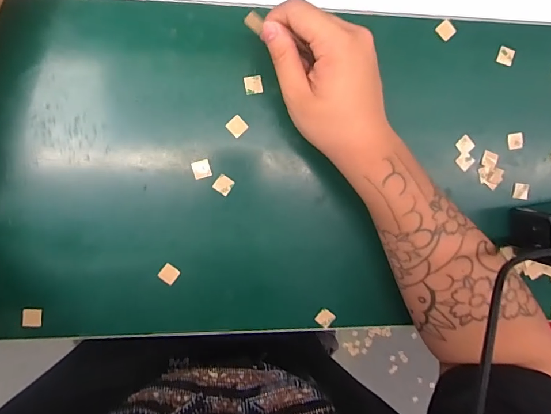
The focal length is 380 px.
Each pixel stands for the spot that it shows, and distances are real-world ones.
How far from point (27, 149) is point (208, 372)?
241mm

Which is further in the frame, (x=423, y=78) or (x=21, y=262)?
(x=423, y=78)

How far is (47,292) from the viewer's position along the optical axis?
0.337 m

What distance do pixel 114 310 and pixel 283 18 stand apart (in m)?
0.283

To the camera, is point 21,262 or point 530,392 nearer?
point 530,392

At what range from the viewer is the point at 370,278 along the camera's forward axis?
1.239 feet

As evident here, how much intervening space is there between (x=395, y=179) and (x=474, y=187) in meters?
0.140

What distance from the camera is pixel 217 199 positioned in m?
0.350

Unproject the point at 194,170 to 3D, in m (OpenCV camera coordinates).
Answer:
(-0.073, -0.033, 0.343)

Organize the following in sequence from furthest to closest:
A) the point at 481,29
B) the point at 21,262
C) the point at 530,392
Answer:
the point at 481,29, the point at 21,262, the point at 530,392

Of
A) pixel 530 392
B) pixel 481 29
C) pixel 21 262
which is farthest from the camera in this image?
pixel 481 29

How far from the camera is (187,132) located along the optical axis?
34.0cm

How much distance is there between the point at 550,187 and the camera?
402 millimetres

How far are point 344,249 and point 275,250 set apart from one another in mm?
67

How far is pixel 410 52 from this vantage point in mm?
372

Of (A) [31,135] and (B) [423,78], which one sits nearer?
(A) [31,135]

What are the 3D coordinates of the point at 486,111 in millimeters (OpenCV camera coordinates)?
(206, -93, 381)

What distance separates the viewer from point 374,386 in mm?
1203

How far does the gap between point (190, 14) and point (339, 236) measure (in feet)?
0.793

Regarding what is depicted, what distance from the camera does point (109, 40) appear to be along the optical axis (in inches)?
12.50

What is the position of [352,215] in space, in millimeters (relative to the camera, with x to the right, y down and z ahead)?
(73, 8, 370)

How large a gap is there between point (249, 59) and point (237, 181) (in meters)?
0.108

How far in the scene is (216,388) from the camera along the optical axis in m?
0.300
